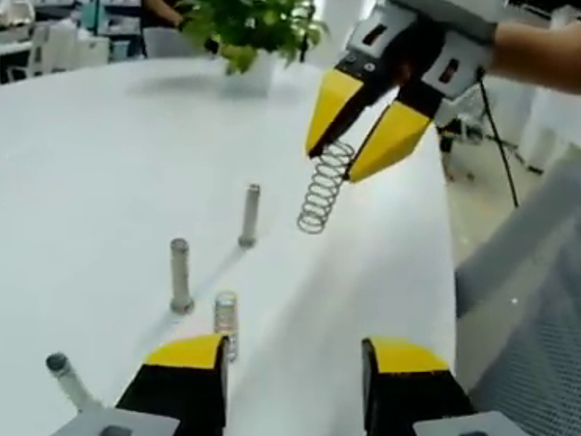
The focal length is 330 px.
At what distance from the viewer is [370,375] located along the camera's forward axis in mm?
86

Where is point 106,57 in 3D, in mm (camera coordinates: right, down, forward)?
(-1874, -1554, 2662)

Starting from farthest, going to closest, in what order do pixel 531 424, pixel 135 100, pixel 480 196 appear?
pixel 480 196, pixel 135 100, pixel 531 424

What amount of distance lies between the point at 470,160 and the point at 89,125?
397.4 cm

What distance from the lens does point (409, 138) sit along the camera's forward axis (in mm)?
145

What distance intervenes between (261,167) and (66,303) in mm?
311

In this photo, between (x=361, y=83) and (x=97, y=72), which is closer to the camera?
(x=361, y=83)

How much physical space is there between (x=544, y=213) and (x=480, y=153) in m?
4.343

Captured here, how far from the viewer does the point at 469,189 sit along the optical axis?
2.711m

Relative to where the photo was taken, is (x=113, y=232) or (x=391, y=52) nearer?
(x=391, y=52)

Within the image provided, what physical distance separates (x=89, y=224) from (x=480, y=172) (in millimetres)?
3708

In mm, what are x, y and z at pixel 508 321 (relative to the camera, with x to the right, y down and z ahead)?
(200, 102, 250)

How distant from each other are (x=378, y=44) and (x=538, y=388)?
0.264m

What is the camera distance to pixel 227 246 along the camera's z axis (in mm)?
293

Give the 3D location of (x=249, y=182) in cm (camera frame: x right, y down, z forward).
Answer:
(-5.1, -4.4, 40.6)

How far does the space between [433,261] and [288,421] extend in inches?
8.98

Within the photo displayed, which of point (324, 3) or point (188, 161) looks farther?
point (324, 3)

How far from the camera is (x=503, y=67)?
0.250 meters

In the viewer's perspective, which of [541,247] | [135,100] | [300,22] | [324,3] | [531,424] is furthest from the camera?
[324,3]

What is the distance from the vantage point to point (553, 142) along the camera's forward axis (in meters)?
3.123

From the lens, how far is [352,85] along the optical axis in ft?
0.511

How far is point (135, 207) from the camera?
0.315 metres

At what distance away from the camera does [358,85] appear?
0.510ft
